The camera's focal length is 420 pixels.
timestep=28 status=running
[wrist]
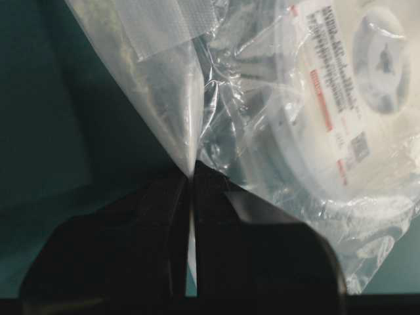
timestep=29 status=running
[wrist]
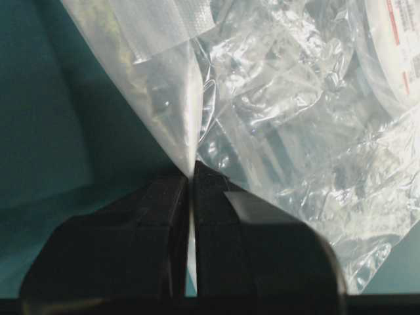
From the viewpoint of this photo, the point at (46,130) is 11 cm away.
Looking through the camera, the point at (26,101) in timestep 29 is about 11 cm away.
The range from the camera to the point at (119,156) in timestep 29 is 13 cm.
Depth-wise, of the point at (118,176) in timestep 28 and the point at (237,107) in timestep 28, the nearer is the point at (118,176) in timestep 28.
